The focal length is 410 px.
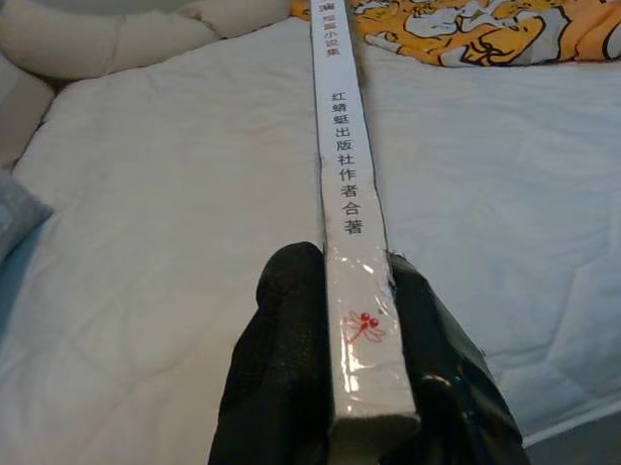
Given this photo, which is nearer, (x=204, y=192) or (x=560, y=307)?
(x=560, y=307)

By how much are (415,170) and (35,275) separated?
44.4 centimetres

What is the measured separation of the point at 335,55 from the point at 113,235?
446 millimetres

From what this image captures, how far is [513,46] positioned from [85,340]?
2.405 feet

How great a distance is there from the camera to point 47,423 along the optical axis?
30.8 cm

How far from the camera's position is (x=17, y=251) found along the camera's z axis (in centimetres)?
49.9

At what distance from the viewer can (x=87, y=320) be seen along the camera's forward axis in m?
0.38

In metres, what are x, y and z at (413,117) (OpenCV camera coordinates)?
(0.148, -0.165, 0.592)

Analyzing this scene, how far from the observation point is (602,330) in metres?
0.34

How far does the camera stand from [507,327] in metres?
0.33

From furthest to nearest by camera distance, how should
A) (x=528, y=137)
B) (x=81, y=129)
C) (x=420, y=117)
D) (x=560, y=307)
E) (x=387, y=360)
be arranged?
(x=81, y=129)
(x=420, y=117)
(x=528, y=137)
(x=560, y=307)
(x=387, y=360)

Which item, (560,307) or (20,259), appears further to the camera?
(20,259)

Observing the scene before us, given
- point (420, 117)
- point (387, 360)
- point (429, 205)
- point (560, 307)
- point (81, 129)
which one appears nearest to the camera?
point (387, 360)

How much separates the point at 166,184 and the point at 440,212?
36.4cm

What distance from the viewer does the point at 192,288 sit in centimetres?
39.0

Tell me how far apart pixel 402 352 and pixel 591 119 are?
1.903 feet

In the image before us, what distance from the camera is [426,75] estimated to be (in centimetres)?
70.3

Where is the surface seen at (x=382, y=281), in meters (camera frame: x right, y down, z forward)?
(0.012, 0.008, 0.070)

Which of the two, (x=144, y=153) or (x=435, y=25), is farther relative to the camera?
(x=435, y=25)

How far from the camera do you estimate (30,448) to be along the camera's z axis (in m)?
0.30

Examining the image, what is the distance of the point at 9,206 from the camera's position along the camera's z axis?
1.618 feet

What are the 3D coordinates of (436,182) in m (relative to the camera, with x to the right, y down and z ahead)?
(0.143, -0.057, 0.468)

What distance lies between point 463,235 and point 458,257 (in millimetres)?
30
